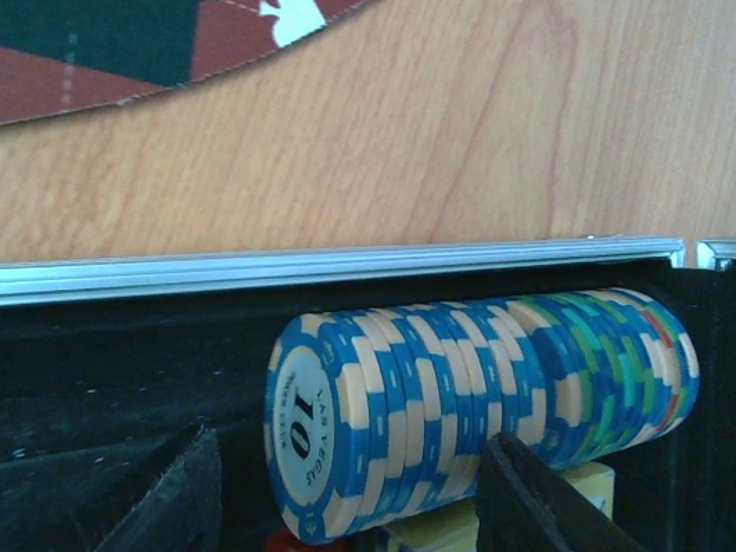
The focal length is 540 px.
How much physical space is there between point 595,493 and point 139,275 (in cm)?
12.1

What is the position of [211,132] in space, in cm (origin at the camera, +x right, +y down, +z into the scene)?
(-3.2, -3.0, 11.0)

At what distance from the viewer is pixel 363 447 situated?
8.7 centimetres

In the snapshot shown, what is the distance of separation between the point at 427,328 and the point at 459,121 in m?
0.068

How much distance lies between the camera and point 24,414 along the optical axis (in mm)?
92

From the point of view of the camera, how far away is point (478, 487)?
9.8cm

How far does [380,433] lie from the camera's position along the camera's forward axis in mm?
88

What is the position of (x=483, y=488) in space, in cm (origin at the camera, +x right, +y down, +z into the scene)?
(2.0, 3.7, 9.5)

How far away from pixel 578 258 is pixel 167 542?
0.324 feet

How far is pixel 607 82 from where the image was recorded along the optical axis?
0.173 metres

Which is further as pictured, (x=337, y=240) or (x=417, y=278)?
(x=337, y=240)

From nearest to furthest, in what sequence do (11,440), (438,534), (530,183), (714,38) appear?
(11,440) → (438,534) → (530,183) → (714,38)

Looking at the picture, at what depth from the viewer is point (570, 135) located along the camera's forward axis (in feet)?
0.545

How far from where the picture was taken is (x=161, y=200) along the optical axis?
10.6 cm

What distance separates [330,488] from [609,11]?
0.543 feet

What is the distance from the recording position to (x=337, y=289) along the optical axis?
0.098 metres

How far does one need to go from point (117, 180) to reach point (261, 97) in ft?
0.114

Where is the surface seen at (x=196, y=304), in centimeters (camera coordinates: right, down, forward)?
(-2.7, 0.5, 8.5)

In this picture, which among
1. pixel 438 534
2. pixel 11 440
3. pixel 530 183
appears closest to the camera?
pixel 11 440

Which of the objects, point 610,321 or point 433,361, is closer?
point 433,361

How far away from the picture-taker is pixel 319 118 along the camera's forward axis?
0.122 meters

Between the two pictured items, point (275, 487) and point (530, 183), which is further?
point (530, 183)

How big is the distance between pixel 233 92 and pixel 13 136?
42mm
